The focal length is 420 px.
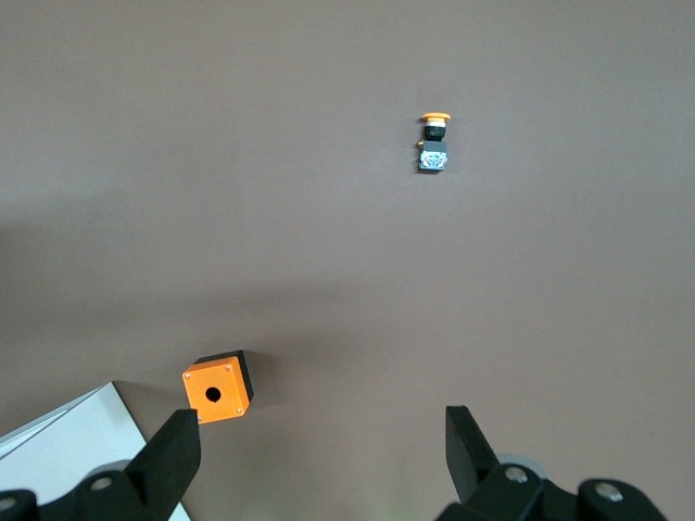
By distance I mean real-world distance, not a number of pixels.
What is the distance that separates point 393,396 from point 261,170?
39.5cm

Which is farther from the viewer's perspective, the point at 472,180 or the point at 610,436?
the point at 610,436

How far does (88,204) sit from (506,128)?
2.038ft

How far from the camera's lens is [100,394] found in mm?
610

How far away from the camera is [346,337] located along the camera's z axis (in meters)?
0.64

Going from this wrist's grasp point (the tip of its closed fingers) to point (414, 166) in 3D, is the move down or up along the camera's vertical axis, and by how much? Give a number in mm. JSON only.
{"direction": "up", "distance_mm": 198}

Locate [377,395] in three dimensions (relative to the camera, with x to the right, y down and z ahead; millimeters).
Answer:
(42, 206, 648)

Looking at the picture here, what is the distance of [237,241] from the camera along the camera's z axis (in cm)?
62.2

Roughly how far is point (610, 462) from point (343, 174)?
615 mm

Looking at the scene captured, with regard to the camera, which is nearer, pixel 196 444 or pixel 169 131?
pixel 196 444

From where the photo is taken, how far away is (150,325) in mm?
637

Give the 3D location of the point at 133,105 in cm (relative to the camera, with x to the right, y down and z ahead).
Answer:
(-31.2, -22.5, 60.0)

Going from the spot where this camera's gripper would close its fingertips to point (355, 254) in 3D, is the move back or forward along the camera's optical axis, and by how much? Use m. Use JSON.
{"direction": "forward", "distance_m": 0.459}

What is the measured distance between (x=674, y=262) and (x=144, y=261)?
79.1 cm

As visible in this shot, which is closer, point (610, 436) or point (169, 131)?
point (169, 131)

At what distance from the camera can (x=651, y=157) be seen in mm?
603

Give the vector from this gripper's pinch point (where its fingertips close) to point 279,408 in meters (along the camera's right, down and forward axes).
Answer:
(-0.098, 0.168, 0.487)

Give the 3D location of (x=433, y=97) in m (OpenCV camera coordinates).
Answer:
(0.120, -0.236, 0.597)

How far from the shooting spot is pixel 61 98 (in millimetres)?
599

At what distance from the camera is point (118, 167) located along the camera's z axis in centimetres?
61.0

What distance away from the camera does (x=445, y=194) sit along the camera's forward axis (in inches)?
24.11

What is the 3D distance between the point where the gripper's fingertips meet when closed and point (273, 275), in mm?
477

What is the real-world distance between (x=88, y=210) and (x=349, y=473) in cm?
56.7

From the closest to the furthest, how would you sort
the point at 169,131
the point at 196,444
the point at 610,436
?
the point at 196,444 < the point at 169,131 < the point at 610,436

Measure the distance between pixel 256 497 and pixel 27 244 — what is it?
1.726 ft

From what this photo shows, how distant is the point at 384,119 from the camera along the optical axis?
601 mm

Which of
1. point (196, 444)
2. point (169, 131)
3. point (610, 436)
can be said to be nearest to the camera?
point (196, 444)
